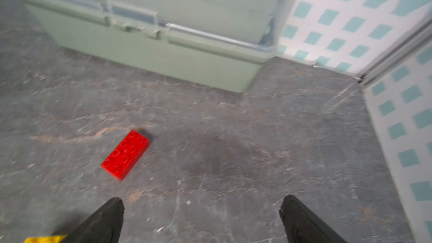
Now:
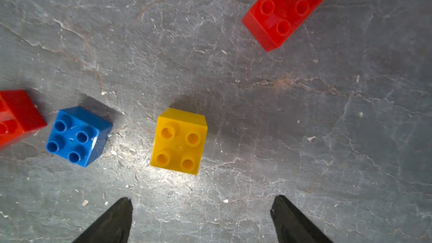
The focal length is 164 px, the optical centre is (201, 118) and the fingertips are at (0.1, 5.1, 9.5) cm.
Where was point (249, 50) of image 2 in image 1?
[111, 182]
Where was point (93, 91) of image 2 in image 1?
out of view
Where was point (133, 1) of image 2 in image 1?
[41, 173]
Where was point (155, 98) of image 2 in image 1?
[41, 231]
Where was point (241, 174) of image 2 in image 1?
out of view
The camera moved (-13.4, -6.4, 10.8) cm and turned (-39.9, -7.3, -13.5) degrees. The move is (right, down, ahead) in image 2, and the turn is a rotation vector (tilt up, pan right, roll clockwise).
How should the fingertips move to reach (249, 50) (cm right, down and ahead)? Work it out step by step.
In image 1: (111, 182)
Lens distortion: small
Without the rotation = (111, 182) rotated by (39.9, 7.3, 13.5) degrees = (137, 43)
Disparity in x = 137 − 249 = -112 px
Pixels from centre = 137 − 201 = -64 px
Depth = (focal length × move right − pixels from centre × move ahead) ÷ disparity = (164 × (-13.4) − (-64) × 10.8) ÷ (-112) = (-2197.6 − (-691.2)) ÷ (-112) = -1506.4 ÷ (-112) = 13.5 cm
Right of the camera ≈ 3.9 cm
Down from the camera ≈ -5.2 cm
Offset = (right, down, depth) − fingertips = (3.9, -5.2, 13.5) − (0.1, 5.1, 9.5) = (3.8, -10.3, 4.0) cm
Between the fingers? no
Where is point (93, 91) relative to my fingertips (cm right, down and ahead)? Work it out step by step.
In image 1: out of view, so can't triangulate
Depth ≈ 13.4 cm
Right of the camera ≈ -8.9 cm
Down from the camera ≈ -2.0 cm
Offset = (right, down, depth) − fingertips = (-8.9, -2.0, 13.4) − (0.1, 5.1, 9.5) = (-9.0, -7.1, 3.9) cm
Between the fingers? no
